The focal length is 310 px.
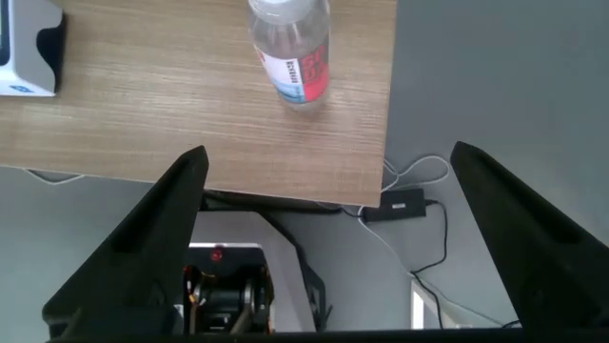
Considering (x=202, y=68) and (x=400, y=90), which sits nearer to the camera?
(x=202, y=68)

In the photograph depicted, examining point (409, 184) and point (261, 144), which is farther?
point (409, 184)

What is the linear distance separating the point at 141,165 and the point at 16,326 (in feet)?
4.01

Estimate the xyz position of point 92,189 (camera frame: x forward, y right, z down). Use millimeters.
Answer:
(1122, -769, 68)

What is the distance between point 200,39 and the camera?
379 millimetres

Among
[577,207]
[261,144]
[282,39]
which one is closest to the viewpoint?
[282,39]

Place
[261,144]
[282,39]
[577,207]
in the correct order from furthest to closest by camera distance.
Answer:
[577,207]
[261,144]
[282,39]

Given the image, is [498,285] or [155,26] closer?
[155,26]

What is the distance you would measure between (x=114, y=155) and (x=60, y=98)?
0.10m

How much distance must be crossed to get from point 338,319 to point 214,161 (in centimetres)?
89.0

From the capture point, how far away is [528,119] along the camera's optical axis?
105.8cm

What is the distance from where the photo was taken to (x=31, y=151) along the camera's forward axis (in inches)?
15.03

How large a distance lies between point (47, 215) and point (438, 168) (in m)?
1.42

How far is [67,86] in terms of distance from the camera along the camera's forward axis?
385 millimetres

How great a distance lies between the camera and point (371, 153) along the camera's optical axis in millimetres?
350

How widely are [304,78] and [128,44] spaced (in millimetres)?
272

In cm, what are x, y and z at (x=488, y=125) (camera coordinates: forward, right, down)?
(106.6, 64.0, -15.6)

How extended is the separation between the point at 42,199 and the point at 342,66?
1.29 meters

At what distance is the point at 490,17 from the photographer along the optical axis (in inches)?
43.33

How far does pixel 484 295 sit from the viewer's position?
3.454ft

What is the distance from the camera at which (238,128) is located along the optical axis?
0.36m

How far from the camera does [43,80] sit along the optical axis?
14.08 inches

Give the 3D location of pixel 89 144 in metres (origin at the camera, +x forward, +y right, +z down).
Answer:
(0.377, -0.262, -0.032)
